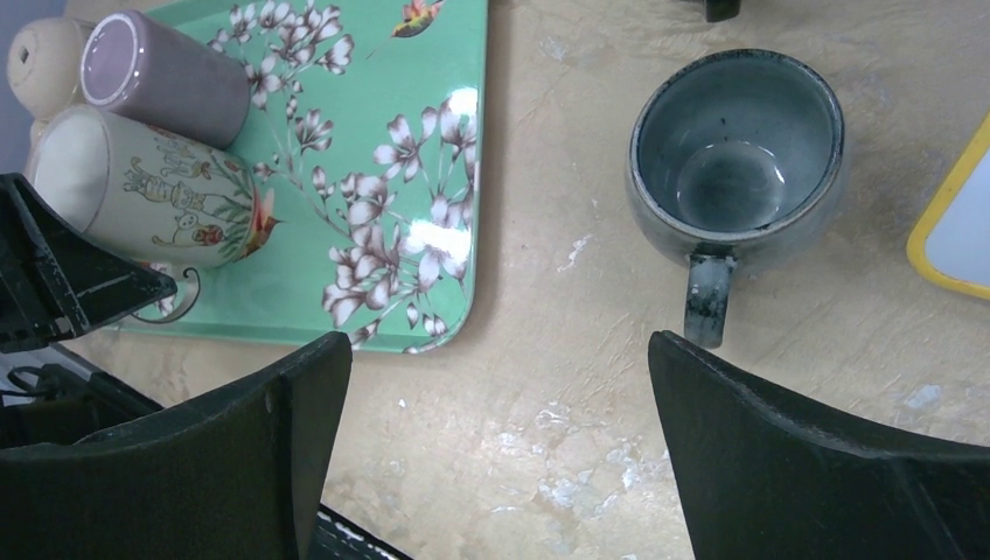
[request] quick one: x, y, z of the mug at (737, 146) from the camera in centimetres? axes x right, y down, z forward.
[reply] 12.5, -7.6, 27.1
